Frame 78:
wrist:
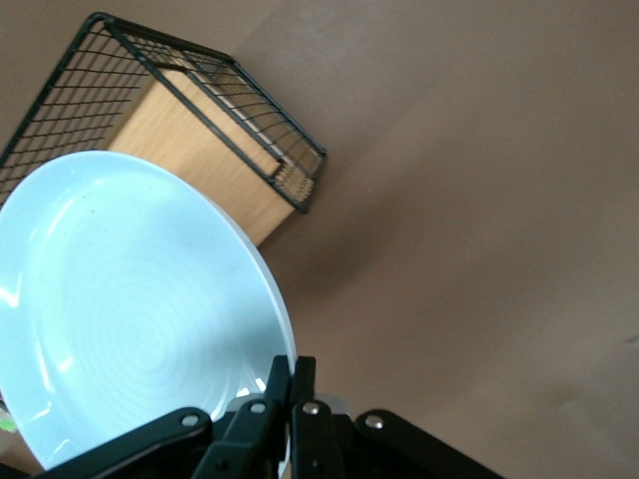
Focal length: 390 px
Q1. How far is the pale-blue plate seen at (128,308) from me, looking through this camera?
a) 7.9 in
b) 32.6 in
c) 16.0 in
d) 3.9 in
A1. a)

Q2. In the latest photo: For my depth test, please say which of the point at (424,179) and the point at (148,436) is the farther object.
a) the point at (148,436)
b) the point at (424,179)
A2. b)

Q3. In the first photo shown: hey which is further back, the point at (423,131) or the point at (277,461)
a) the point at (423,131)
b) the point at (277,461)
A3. a)

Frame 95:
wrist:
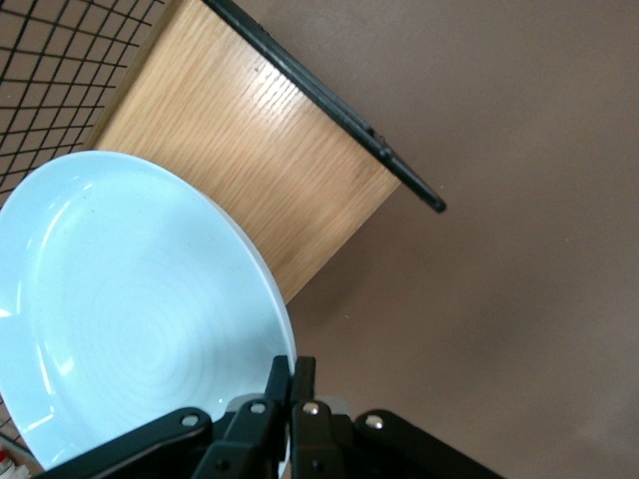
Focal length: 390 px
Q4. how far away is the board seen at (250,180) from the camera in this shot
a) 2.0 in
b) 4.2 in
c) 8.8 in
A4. c)

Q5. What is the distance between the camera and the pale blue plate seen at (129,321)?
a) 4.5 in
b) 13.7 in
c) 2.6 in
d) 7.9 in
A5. d)

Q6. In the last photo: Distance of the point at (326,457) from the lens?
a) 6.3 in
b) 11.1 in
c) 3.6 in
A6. c)

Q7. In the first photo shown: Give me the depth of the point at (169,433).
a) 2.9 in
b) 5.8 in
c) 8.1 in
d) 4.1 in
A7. d)

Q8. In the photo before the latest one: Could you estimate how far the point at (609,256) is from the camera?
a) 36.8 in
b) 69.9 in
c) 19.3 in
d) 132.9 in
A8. c)

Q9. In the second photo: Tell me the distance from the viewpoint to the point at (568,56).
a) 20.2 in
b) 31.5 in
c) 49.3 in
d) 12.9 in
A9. d)

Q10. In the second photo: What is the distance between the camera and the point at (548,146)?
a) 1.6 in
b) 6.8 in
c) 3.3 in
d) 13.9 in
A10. d)

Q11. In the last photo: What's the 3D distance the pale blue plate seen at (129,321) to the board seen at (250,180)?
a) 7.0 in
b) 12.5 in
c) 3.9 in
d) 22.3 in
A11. c)

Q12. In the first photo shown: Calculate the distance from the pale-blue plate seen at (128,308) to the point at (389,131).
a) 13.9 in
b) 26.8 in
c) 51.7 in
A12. a)

